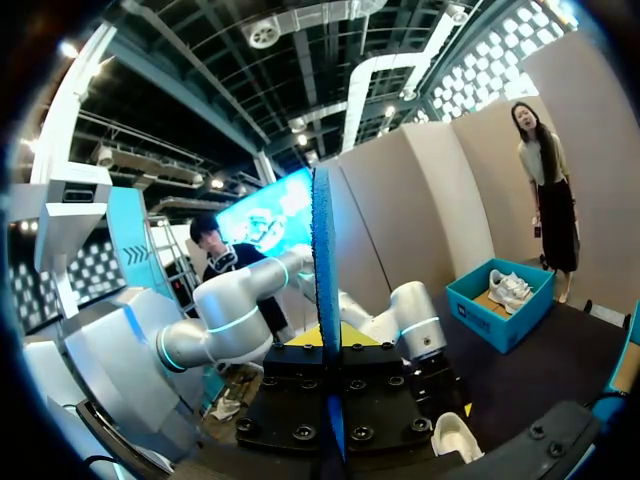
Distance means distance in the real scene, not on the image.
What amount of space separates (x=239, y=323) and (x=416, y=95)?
7.001 m

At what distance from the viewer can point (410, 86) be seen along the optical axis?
174.49 inches

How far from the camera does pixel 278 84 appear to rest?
147.48 inches

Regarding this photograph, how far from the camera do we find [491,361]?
1.448 ft

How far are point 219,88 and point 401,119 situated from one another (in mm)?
5340

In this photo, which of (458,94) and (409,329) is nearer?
(409,329)

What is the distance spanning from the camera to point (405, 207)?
70.62 inches

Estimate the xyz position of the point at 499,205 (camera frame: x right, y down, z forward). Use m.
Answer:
(1.738, -0.428, 1.684)

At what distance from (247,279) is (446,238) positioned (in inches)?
68.13

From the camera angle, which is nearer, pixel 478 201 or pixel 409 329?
pixel 409 329

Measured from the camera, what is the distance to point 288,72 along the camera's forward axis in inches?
135.51

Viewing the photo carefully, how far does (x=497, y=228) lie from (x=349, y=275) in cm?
174.0

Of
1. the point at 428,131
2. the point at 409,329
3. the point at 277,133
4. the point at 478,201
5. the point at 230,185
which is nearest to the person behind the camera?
the point at 409,329

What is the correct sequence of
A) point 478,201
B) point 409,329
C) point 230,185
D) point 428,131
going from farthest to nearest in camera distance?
point 230,185 → point 478,201 → point 428,131 → point 409,329

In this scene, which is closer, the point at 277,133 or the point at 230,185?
the point at 277,133

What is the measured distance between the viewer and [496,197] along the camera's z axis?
5.510 ft

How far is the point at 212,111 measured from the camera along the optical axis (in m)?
3.363

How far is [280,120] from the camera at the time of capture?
16.911 feet

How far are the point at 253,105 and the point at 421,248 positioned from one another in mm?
5066

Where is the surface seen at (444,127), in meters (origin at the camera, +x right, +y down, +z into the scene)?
(1.134, -1.220, 1.697)

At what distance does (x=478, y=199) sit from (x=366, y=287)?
5.099ft

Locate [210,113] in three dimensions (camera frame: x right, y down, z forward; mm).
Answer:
(-2676, -2876, 3307)

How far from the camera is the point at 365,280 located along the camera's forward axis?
84.16 inches
